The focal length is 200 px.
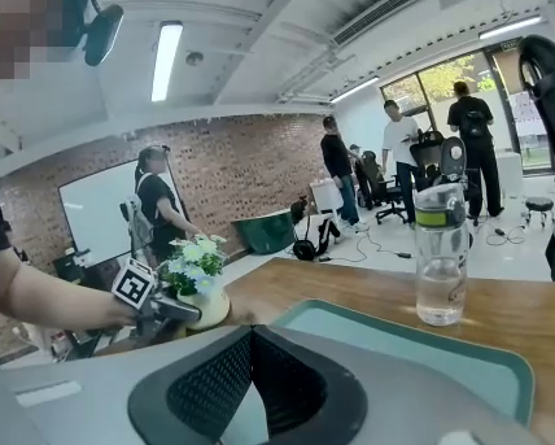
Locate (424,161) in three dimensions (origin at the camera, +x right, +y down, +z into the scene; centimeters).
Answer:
(176.7, -72.7, 205.3)

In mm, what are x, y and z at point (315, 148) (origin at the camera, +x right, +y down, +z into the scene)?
(934, -1766, 4562)

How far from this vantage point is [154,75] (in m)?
1.522

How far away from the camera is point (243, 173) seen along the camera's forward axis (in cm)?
339.9

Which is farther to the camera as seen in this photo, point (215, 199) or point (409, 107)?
point (409, 107)

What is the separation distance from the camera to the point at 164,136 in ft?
8.470

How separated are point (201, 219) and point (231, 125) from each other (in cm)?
181.6

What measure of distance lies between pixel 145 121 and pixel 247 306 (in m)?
3.256

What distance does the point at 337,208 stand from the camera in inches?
162.99

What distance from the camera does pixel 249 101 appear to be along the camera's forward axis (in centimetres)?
352.2

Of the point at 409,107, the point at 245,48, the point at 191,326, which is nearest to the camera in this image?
the point at 191,326

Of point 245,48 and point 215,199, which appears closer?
point 245,48

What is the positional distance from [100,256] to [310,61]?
4169 mm

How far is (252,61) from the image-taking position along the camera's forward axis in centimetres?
248.8

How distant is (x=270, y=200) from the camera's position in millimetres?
3728

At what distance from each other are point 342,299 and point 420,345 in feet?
0.545

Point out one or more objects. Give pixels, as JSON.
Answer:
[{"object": "tray", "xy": [419, 356]}, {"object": "flower", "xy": [192, 271]}]

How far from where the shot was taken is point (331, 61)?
8.584 ft
